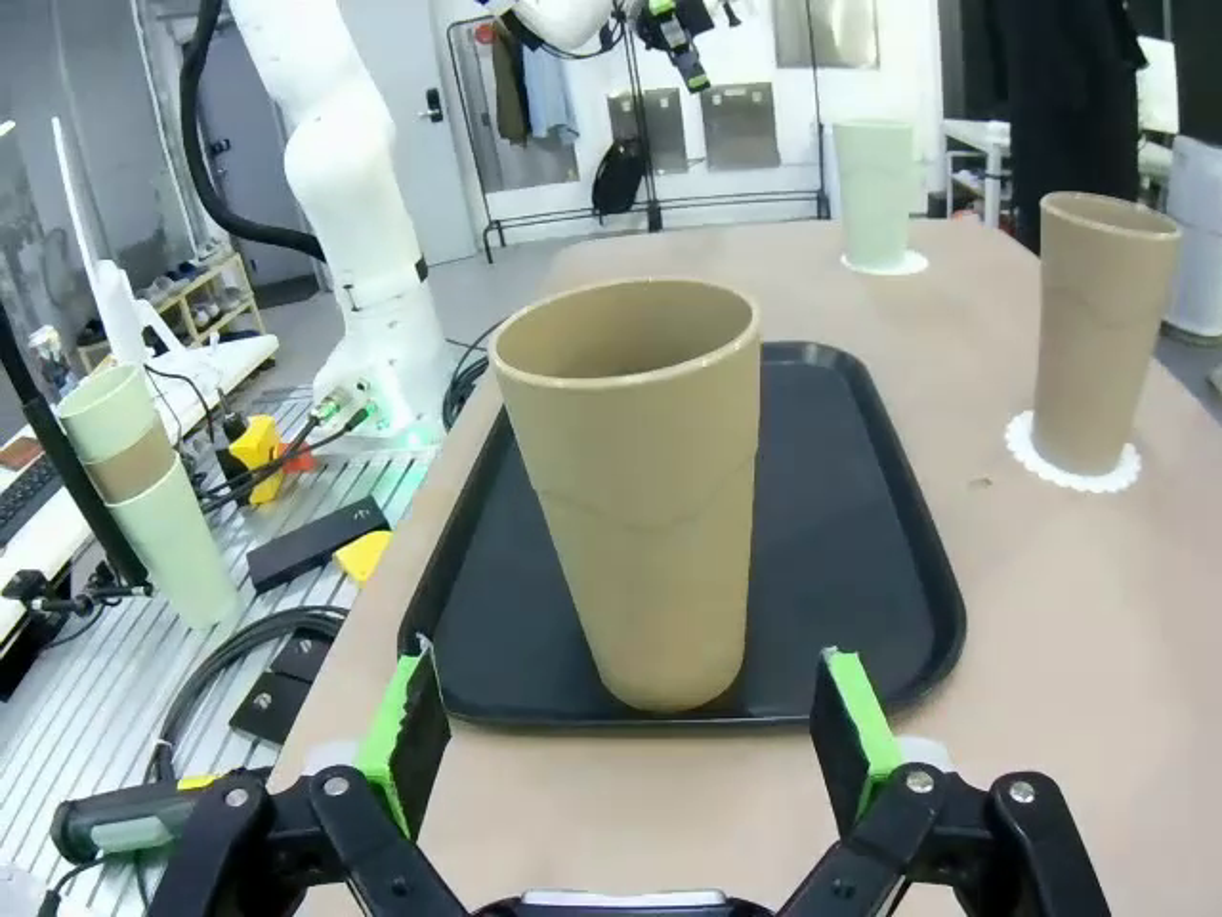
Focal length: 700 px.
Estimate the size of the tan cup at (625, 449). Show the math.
Physical size ≈ 16.7 cm
Endpoints: (625, 283), (625, 702)
Apparent size = 702 − 283 = 419 px
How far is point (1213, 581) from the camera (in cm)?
26.6
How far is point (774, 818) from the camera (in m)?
0.231
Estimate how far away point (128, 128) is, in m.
2.507
